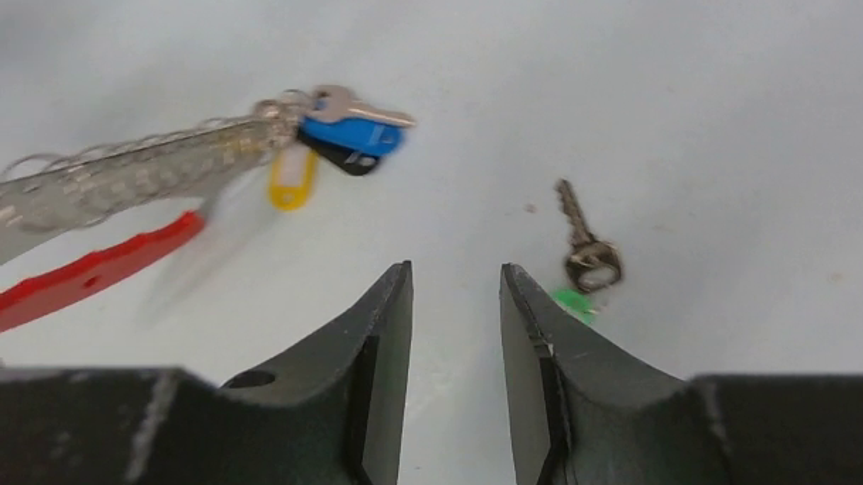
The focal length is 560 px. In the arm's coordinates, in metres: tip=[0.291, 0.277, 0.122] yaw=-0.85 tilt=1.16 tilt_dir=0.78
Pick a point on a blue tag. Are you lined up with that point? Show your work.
Blue tag: pixel (360, 135)
Spot straight below the gripper: (488, 312)
Error right in the image ~ -0.058 m
Error up in the image ~ 0.081 m
Image right, in the arm's axes = (cos(yaw), sin(yaw)) = (cos(-0.85), sin(-0.85)) = (0.660, -0.751)
Image up, in the arm's axes = (-sin(yaw), cos(yaw)) = (0.751, 0.660)
Move = error right * image right + error up * image up = -0.058 * (0.660, -0.751) + 0.081 * (0.751, 0.660) = (0.023, 0.097) m
Target = tip + move = (0.291, 0.277) + (0.023, 0.097) = (0.314, 0.374) m
Length of the move = sqrt(0.023**2 + 0.097**2) = 0.100 m
Lined up (within 0.02 m)? 0.100 >= 0.02, so no
